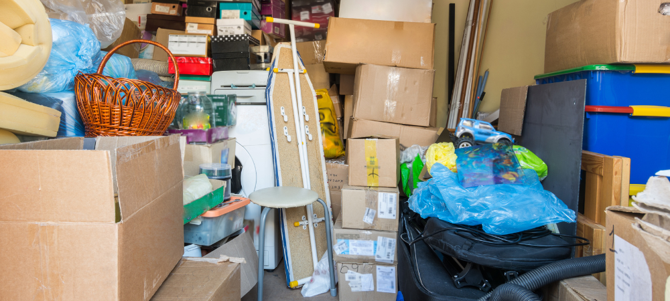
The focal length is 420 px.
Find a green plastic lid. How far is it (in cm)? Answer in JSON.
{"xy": [587, 68], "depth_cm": 165.0}
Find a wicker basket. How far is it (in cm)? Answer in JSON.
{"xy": [125, 102], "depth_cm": 139.8}
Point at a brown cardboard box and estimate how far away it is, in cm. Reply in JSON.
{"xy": [377, 44], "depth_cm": 249.7}
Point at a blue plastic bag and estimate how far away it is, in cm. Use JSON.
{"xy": [488, 203], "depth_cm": 145.9}
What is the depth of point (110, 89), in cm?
137.2
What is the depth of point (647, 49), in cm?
155.5
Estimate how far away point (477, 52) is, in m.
3.175
